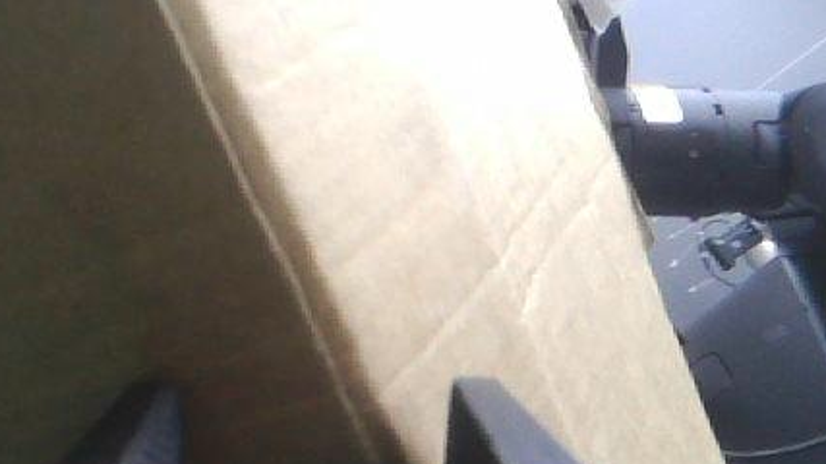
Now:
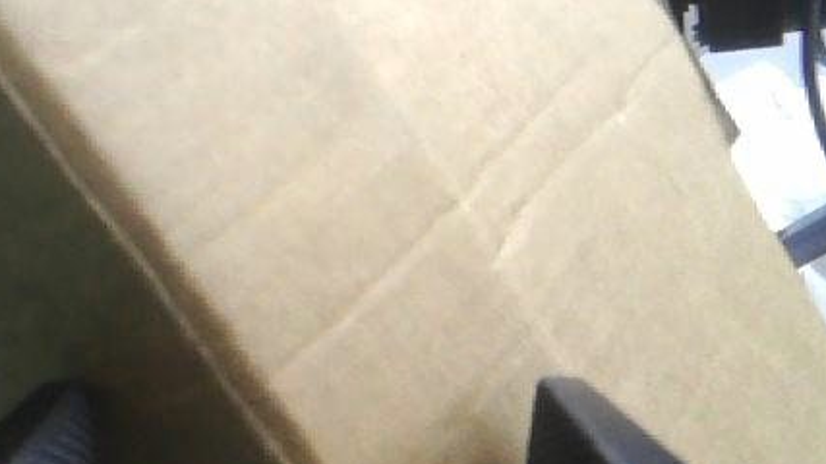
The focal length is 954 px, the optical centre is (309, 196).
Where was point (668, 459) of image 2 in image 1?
on the gripper
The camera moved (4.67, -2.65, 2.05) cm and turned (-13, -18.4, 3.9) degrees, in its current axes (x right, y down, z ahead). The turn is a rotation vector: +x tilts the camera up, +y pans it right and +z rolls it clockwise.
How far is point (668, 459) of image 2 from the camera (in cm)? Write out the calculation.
Same point in image 1: it moves with the camera, so can't triangulate
Depth by eye ≈ 9.5 cm
